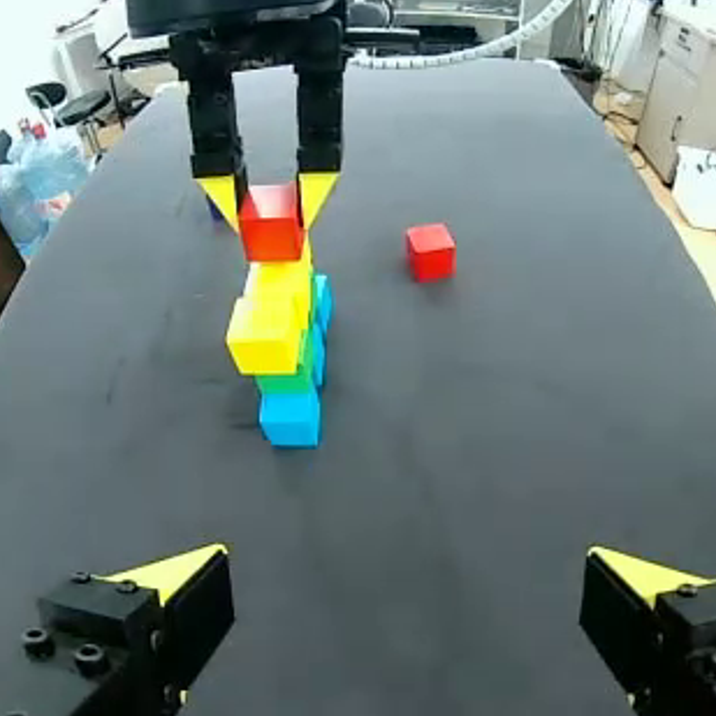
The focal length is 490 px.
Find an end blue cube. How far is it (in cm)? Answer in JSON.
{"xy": [286, 413], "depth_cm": 27.6}
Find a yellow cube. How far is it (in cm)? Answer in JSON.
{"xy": [260, 330], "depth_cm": 23.8}
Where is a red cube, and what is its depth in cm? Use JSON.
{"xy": [272, 228], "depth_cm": 24.0}
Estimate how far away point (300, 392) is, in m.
0.28
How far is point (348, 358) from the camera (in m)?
0.34
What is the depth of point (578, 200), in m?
0.45
